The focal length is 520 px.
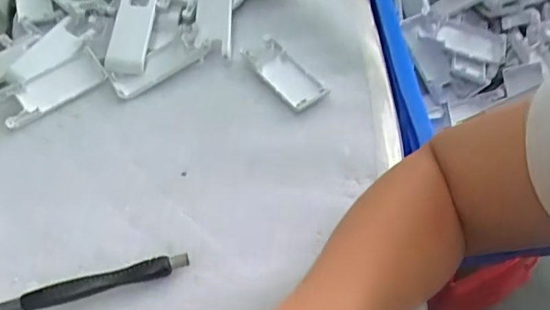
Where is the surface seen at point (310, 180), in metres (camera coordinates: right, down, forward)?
(0.029, 0.021, 0.436)

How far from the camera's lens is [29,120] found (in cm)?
49.7

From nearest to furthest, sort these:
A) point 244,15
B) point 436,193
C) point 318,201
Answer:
point 436,193
point 318,201
point 244,15

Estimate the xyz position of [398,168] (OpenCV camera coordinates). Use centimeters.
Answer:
(8.9, 1.0, 37.6)

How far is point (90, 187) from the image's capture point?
1.491 ft

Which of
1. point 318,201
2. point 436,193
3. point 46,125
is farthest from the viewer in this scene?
point 46,125

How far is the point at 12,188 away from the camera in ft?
1.50

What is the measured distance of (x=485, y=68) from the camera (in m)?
0.60

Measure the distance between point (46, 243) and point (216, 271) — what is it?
146 mm

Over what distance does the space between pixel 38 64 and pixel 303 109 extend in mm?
272

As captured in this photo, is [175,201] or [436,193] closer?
[436,193]

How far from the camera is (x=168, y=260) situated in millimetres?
394

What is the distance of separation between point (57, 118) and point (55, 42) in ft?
0.32

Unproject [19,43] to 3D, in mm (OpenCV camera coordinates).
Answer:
(-269, -117, 550)

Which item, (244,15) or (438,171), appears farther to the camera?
(244,15)

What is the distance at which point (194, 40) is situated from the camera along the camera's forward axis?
0.52m

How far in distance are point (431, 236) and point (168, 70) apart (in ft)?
1.00

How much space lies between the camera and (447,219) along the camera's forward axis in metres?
0.35

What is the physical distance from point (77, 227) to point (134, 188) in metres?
0.06

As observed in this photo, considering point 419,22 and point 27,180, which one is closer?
point 27,180

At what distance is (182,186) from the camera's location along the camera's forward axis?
44.4 cm

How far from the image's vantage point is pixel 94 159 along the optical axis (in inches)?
18.55

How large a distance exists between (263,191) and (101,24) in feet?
0.89
